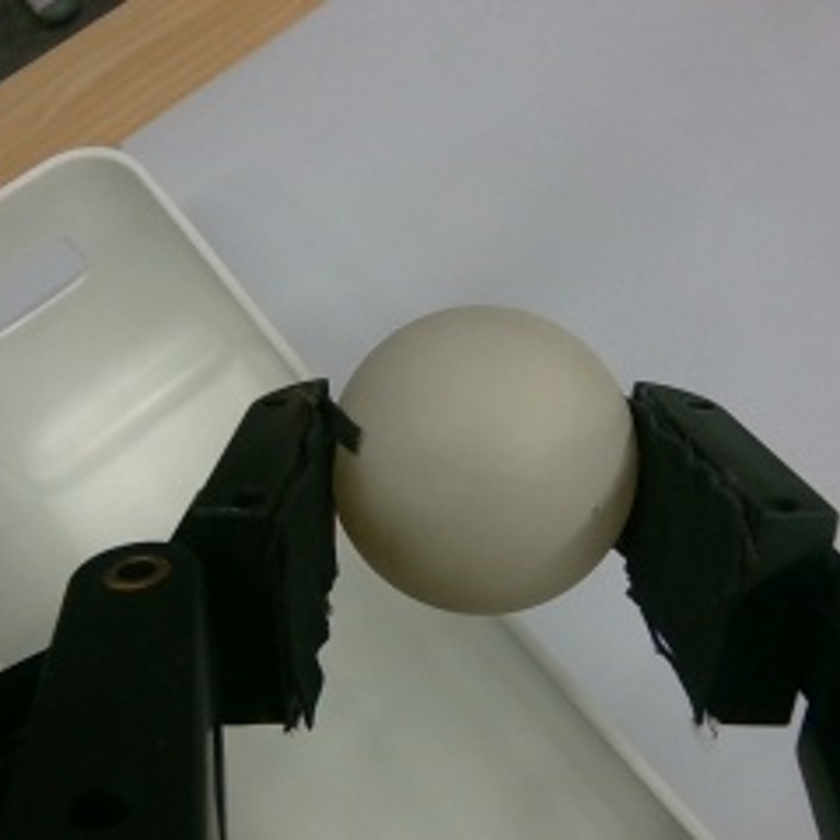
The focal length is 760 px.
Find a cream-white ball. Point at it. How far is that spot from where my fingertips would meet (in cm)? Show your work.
Where the fingertips would meet: pixel (478, 464), depth ≈ 11.2 cm
Cream-white ball: pixel (495, 519), depth ≈ 8.9 cm
Forward = object depth − fingertip depth = 8.9 − 11.2 = -2.3 cm
Right of the fingertips ≈ 0.0 cm
Down from the fingertips ≈ 0.5 cm
Straight-line distance = √(forward² + right² + down²) = √((-2.3)² + 0.0² + 0.5²) = 2.4 cm
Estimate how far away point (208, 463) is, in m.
0.272
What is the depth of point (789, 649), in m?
0.076
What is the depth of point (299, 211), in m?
0.307
